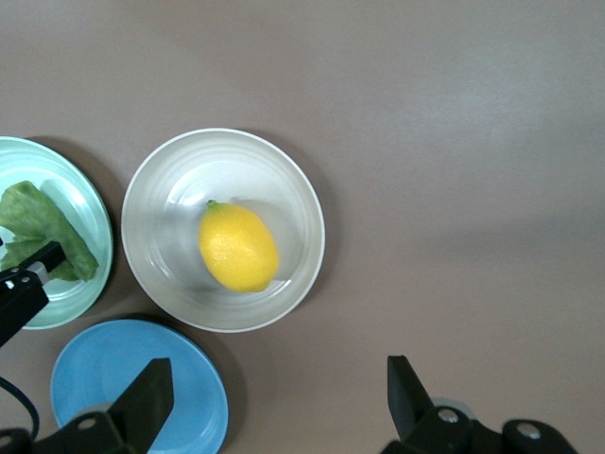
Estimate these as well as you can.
Teleop check — nudging the hand 80 millimeters forward, would it still be short of the lemon? Yes or no? Answer: yes
Should you shift left or right to be lined up with the lemon? Answer: left
How far is it, along the gripper's heading, from the fingertips to the plate near (25, 160)? Answer: 214 millimeters
Is the plate near (25, 160) left or right of the gripper, and by how much? Answer: left by 266 millimeters
In the gripper's own coordinates, how far up or down is the plate near (25, 160) from its approach axis? Answer: up by 104 millimeters
In the wrist cam, what up/down offset separates the end effector's pointing axis from the lemon? Answer: up by 30 millimeters
